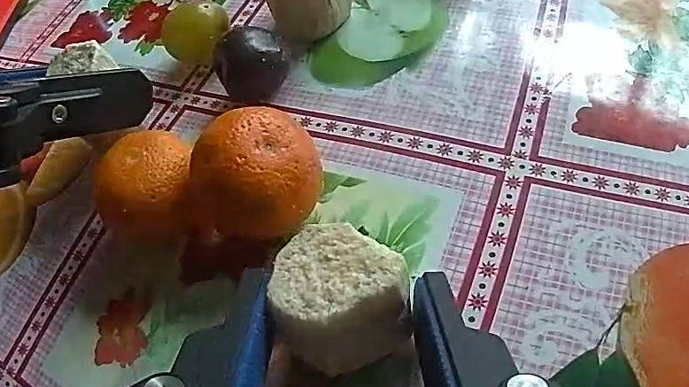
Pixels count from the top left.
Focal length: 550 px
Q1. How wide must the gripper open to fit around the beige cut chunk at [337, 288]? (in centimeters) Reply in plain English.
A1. From the image, the width of the beige cut chunk at [337, 288] is estimated at 2.8 cm.

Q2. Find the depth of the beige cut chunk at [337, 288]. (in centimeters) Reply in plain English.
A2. Relative to the camera, the beige cut chunk at [337, 288] sits at a depth of 10.7 cm.

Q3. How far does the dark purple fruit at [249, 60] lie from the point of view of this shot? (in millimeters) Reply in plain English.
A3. The range from the camera to the dark purple fruit at [249, 60] is 178 mm.

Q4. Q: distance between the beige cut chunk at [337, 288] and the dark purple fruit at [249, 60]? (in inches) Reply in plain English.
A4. Measured in 3D, the distance from the beige cut chunk at [337, 288] to the dark purple fruit at [249, 60] is 3.8 in.

